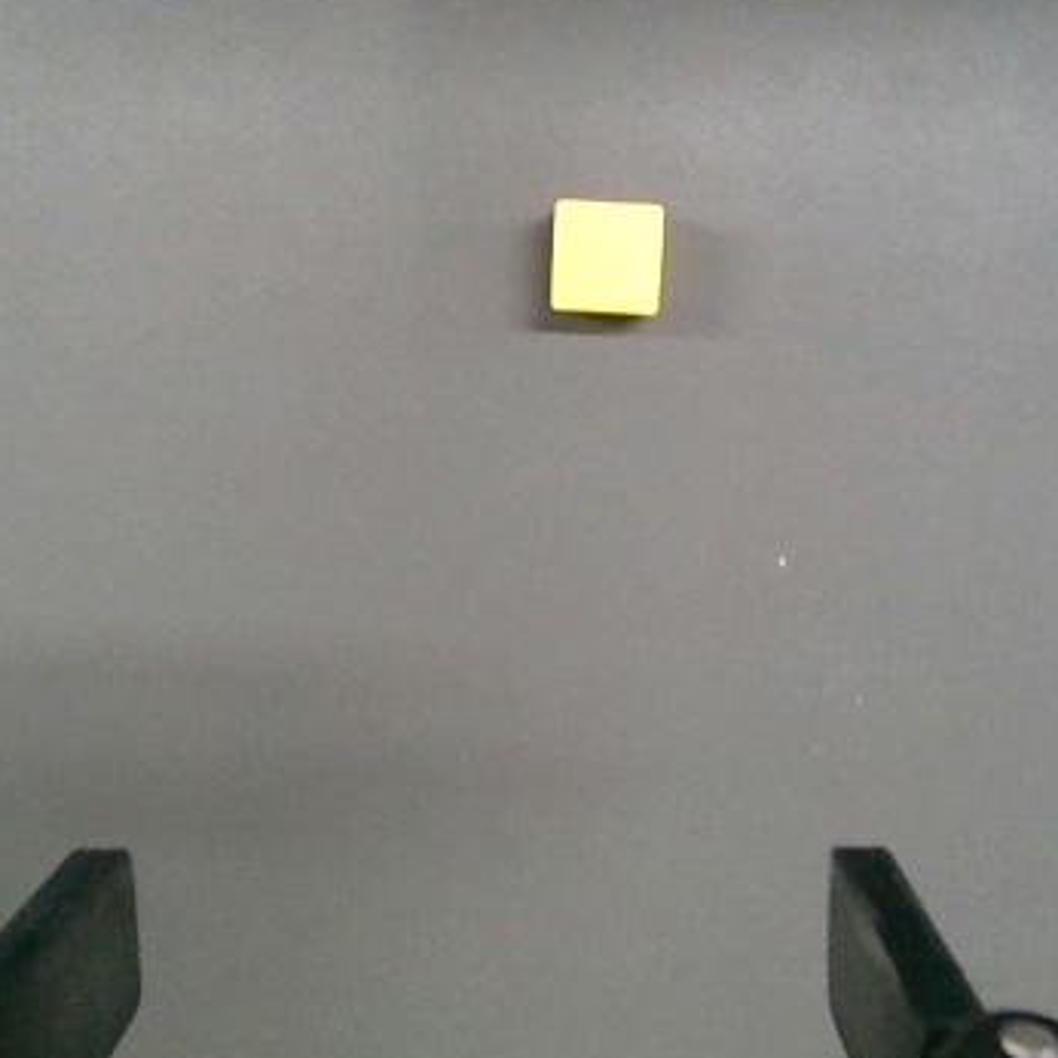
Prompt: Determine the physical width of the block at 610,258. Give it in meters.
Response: 0.055 meters

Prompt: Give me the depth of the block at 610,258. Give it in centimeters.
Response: 54.7 centimeters

